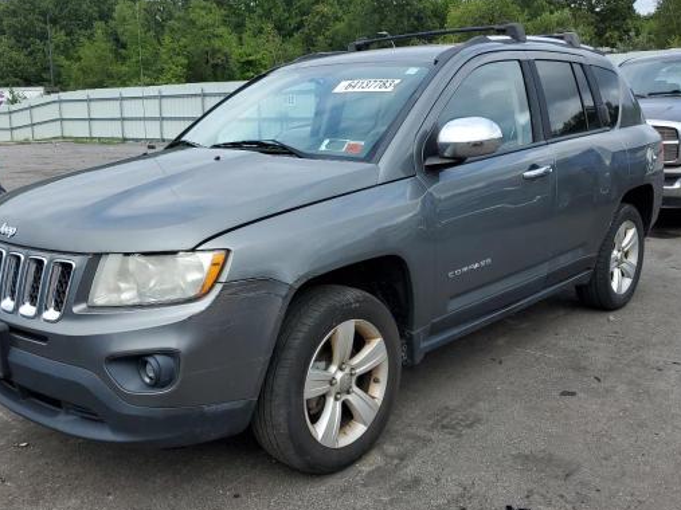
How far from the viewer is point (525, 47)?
4.27 metres

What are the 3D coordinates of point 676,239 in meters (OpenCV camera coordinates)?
(3.39, -0.15, 7.73)

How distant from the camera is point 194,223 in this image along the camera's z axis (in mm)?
2646

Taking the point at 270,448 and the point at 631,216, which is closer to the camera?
the point at 270,448

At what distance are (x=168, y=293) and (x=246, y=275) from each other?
0.27 metres

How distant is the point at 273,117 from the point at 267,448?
5.95 feet

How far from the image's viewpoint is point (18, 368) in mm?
2754

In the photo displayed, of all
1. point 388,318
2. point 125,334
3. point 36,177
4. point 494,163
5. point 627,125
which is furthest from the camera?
point 36,177

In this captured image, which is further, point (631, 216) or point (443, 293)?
point (631, 216)

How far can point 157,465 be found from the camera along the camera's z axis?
3.20 meters

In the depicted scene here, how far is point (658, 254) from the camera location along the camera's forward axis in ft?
23.2

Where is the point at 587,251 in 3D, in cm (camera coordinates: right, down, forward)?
(151, -2, 468)

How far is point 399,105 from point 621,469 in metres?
1.83

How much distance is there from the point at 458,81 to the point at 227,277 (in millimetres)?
1710

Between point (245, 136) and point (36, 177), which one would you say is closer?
point (245, 136)

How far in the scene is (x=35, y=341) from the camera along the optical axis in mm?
2687

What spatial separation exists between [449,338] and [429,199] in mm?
738

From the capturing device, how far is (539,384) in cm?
401

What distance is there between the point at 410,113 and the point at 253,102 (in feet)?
3.92

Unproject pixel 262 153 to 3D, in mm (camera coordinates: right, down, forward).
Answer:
(-360, -469, 3530)

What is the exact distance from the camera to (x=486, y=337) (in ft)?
15.6

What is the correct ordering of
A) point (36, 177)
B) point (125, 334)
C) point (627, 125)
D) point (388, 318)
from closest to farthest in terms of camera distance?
1. point (125, 334)
2. point (388, 318)
3. point (627, 125)
4. point (36, 177)

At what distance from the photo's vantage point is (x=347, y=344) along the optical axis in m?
3.02
